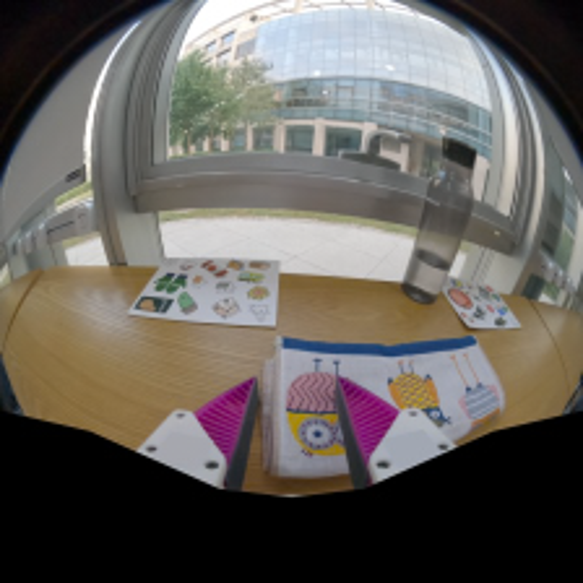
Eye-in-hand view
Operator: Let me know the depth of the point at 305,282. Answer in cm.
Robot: 33.7
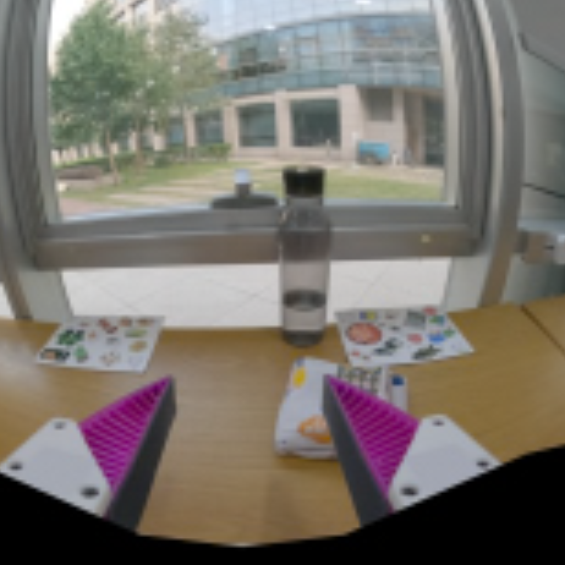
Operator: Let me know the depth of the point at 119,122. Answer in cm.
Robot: 47.9
